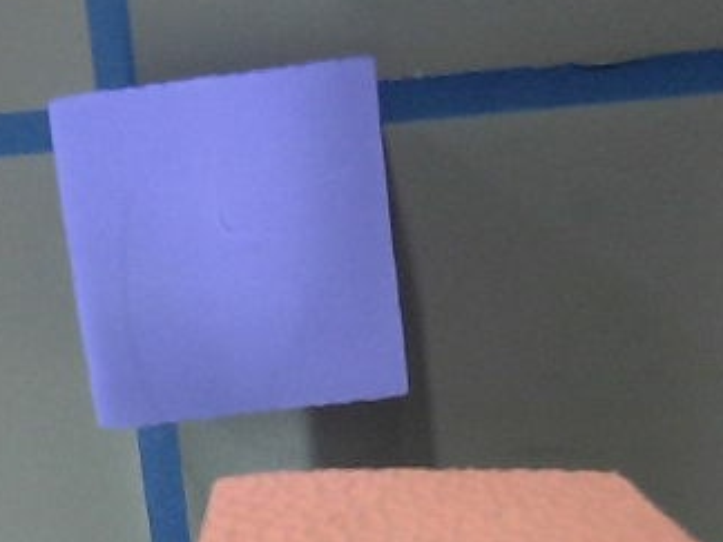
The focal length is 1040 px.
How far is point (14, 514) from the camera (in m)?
0.264
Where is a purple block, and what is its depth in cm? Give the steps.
Position in the image: (224, 197)
Edge pixels: (210, 76), (252, 412)
Size in pixels = sqrt((252 - 210)^2 + (412 - 76)^2) = 339 px
Actual size: about 6.0 cm
Depth = focal length * actual size / size in pixels = 1040 * 6.0 / 339 = 18.4 cm
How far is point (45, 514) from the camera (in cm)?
26.4
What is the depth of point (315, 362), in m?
0.190
